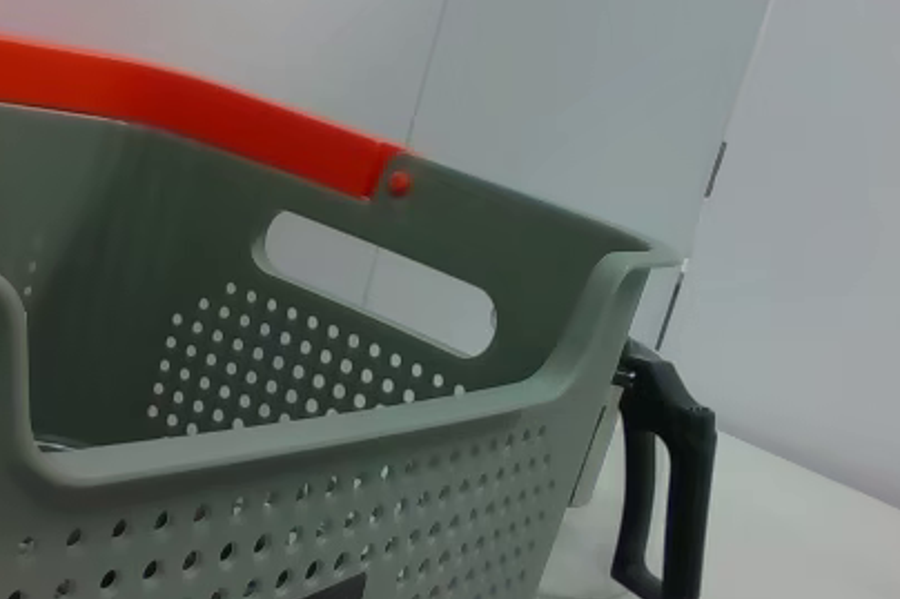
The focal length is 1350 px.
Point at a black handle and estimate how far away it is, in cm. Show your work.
Position in the image: (660, 410)
Edge pixels: (628, 474), (712, 477)
Size in the image = sqrt((712 - 628)^2 + (477 - 474)^2) = 84 px
Actual size: about 4.0 cm
Depth = focal length * actual size / size in the image = 1350 * 4.0 / 84 = 64.3 cm
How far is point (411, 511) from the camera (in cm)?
32.9
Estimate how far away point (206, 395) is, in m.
0.54
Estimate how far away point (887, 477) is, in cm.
96.5
